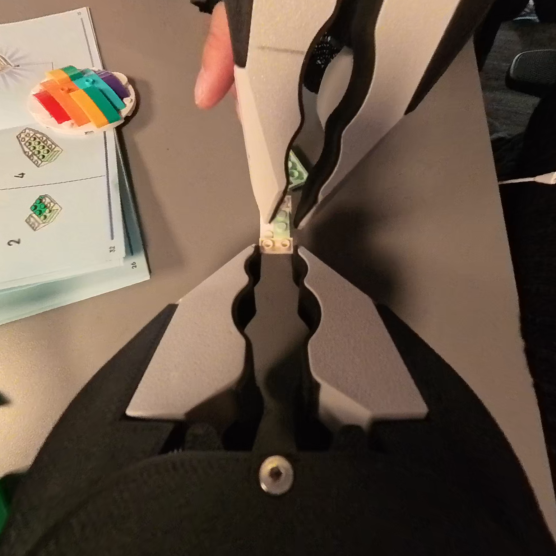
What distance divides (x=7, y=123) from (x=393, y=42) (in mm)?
231

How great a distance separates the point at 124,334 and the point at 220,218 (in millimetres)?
82

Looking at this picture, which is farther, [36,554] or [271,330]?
[271,330]

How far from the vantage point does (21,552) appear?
0.045 meters

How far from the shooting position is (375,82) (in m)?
0.102

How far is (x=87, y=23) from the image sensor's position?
232 mm

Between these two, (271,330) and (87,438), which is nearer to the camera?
(87,438)

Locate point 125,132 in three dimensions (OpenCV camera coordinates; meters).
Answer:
(-0.103, -0.098, 0.195)

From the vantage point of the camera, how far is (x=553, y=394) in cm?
13.1

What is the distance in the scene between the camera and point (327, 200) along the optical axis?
17.6 cm

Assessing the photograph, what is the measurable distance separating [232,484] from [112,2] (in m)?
0.353

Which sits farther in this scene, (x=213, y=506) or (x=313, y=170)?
(x=313, y=170)

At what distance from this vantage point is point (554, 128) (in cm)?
16.5

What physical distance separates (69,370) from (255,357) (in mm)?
92

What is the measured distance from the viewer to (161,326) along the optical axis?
8.6 cm

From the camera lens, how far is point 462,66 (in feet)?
0.720

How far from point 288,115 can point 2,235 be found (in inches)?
6.00

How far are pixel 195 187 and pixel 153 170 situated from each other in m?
0.031

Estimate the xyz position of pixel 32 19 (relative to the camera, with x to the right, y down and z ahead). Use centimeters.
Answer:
(-19.8, -20.7, 23.3)

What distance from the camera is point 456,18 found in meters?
0.094

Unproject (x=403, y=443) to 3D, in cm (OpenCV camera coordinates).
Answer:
(2.5, 3.3, 5.8)
